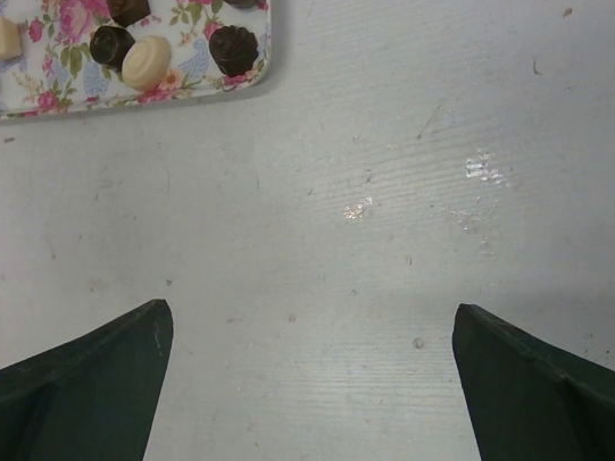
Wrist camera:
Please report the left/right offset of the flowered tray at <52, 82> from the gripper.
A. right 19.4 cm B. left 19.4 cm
B
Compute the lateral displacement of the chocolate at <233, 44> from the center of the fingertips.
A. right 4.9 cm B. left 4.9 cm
B
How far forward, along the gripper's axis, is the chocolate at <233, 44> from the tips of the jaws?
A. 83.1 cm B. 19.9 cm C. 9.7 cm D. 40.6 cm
B
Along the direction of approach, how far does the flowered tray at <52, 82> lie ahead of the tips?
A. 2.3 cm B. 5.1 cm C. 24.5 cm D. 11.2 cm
C
